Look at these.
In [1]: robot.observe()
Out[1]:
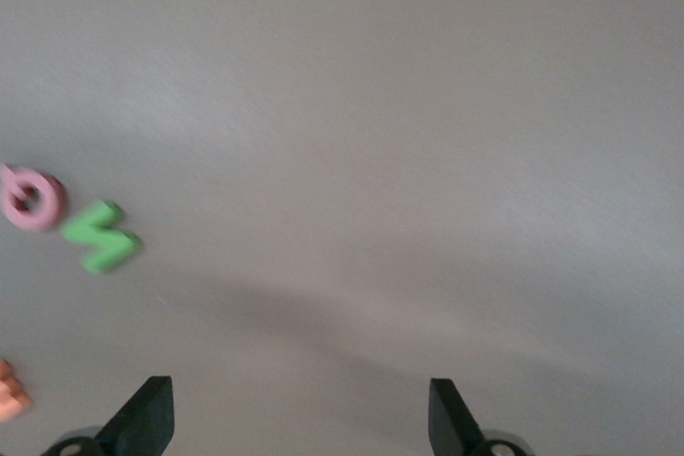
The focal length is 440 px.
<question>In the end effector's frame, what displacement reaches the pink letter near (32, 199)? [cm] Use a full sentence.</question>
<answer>Reaching the pink letter near (32, 199) means the fingers travel 16.0 centimetres left, 7.7 centimetres up and 9.1 centimetres forward.</answer>
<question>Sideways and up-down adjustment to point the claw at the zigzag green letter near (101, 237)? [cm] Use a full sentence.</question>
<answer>Relative to where the gripper currently aims, the zigzag green letter near (101, 237) lies 11.5 centimetres left and 5.6 centimetres up.</answer>
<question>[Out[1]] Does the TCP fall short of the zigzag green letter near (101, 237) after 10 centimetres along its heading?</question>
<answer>no</answer>
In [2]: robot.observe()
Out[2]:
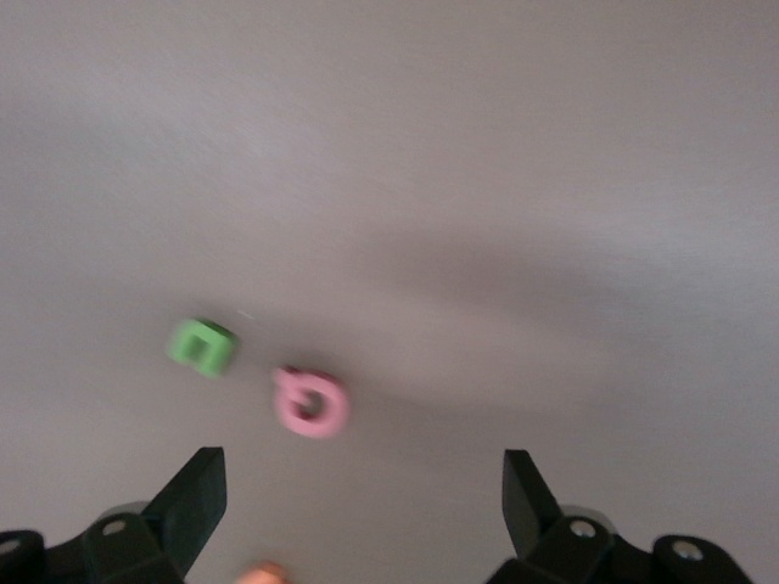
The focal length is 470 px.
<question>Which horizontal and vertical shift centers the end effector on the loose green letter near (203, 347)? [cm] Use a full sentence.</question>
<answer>To line the gripper up with the loose green letter near (203, 347), it should move 8.5 centimetres left and 3.0 centimetres up.</answer>
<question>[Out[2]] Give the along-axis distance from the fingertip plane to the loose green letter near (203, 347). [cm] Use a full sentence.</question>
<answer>Moving straight along its axis, the tool tip reaches the level of the loose green letter near (203, 347) after 7.6 centimetres.</answer>
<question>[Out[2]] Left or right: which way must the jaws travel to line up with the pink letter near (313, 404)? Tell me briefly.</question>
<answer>The pink letter near (313, 404) lies to the gripper's left.</answer>
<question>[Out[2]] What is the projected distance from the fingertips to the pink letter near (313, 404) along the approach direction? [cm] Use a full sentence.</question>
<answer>Along the tool axis, the pink letter near (313, 404) sits beyond the tool tip by 7.8 centimetres.</answer>
